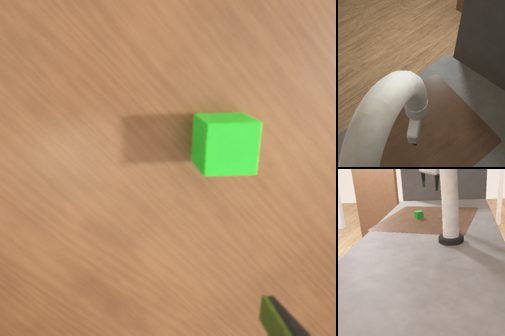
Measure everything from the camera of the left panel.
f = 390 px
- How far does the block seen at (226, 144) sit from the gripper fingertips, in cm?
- 14.0 cm.
